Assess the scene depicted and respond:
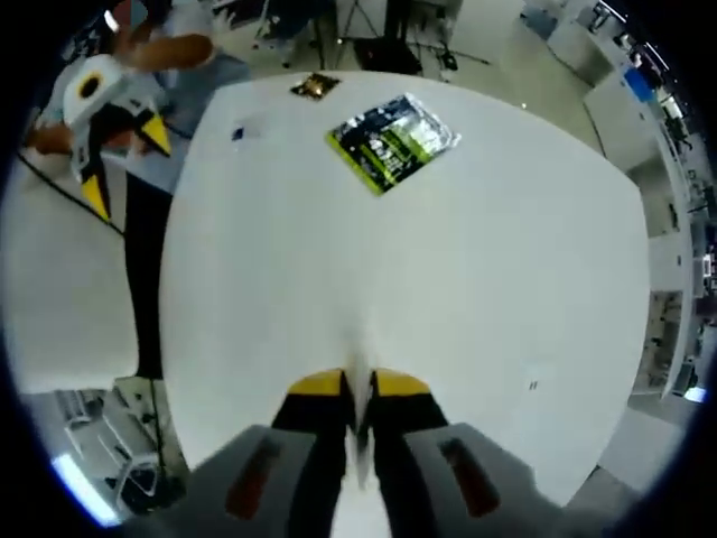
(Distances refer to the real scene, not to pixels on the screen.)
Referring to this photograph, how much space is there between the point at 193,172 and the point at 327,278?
28.0cm

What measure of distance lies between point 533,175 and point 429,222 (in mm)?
214

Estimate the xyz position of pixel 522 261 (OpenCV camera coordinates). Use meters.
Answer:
(0.225, -0.007, 0.269)

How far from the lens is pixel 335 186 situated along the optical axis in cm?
27.7

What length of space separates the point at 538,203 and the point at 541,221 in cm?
2.9

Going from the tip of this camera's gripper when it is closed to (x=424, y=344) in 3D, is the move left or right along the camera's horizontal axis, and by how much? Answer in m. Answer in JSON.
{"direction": "right", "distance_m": 0.065}

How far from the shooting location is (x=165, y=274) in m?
0.270

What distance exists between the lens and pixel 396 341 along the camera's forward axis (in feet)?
0.864

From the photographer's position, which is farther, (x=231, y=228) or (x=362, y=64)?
(x=362, y=64)

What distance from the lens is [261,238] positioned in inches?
10.72

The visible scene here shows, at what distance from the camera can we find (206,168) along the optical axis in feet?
0.922

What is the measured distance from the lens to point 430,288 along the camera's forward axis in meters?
0.267

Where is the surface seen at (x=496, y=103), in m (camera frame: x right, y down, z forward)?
(0.243, -0.290, 0.289)

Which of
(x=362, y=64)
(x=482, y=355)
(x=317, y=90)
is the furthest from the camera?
(x=362, y=64)

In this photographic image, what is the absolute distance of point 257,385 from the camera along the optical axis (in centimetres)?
25.9

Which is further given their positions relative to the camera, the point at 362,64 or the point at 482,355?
the point at 362,64

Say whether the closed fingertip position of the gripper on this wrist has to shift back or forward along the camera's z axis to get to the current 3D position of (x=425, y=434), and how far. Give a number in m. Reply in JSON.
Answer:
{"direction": "back", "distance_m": 0.074}

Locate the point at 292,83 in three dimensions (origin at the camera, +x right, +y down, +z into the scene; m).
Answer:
(-0.112, -0.305, 0.292)

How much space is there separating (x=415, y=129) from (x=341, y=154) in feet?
0.362

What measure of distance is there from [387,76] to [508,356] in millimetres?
466

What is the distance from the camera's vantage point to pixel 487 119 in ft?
0.937

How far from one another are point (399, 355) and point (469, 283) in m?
0.124

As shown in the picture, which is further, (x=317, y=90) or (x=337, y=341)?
(x=317, y=90)

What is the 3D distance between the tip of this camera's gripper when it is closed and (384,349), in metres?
0.142

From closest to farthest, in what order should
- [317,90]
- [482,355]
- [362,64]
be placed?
[482,355], [317,90], [362,64]

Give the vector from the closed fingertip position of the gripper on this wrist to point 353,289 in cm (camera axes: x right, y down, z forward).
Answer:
(-1.9, -2.9, 14.0)

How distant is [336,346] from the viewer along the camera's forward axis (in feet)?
0.863
